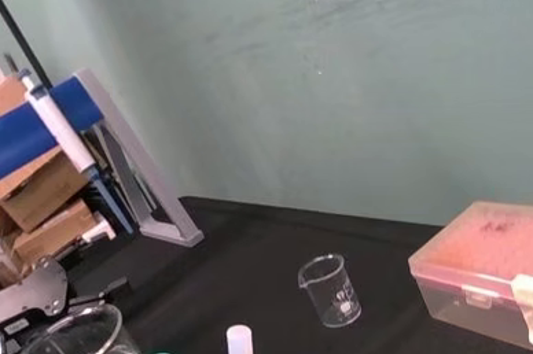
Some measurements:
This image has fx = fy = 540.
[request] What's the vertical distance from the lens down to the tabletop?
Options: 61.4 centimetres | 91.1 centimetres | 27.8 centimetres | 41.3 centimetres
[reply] 27.8 centimetres
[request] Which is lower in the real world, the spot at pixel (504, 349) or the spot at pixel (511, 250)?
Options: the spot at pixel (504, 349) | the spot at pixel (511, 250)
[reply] the spot at pixel (504, 349)
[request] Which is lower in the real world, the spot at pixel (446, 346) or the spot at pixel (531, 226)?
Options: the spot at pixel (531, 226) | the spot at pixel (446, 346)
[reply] the spot at pixel (446, 346)
